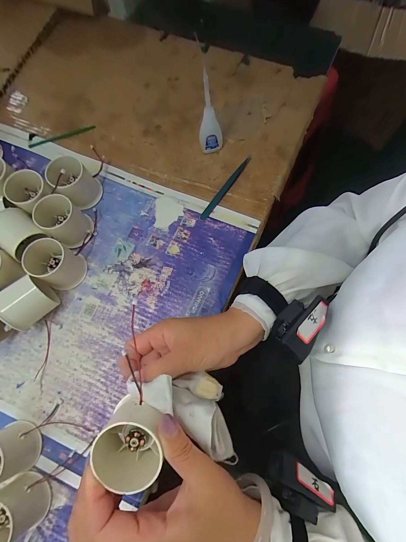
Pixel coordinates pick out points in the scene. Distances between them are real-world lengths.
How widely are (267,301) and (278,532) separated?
0.639 feet

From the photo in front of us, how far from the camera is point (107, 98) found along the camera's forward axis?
1.505 ft

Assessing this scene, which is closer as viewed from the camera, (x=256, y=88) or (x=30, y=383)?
(x=30, y=383)

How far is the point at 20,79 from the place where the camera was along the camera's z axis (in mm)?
482

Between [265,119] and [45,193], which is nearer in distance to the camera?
[45,193]

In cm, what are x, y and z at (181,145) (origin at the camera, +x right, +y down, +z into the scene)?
(-3.2, -20.0, 42.4)

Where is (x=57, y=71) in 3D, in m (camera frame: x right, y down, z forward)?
(-0.258, -0.353, 0.493)

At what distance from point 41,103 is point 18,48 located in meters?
0.14

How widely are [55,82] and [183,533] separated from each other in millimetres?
642

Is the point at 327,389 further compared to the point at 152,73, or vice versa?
the point at 152,73

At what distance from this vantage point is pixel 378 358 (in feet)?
0.63

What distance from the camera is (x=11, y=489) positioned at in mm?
254

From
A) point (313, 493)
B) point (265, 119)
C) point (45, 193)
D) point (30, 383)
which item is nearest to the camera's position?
point (313, 493)

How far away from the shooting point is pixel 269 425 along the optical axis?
1.023 feet

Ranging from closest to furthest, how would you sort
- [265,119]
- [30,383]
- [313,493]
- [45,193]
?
[313,493] < [30,383] < [45,193] < [265,119]

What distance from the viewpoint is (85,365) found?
319 mm

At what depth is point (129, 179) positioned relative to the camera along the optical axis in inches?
15.98

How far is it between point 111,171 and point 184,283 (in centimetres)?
21.8

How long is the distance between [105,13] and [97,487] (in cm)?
75.8

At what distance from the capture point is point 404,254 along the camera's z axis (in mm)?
201

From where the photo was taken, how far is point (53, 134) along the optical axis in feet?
1.44

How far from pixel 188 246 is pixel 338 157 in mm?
1131

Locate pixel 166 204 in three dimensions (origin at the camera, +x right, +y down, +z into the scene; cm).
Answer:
(-5.3, -9.7, 38.7)
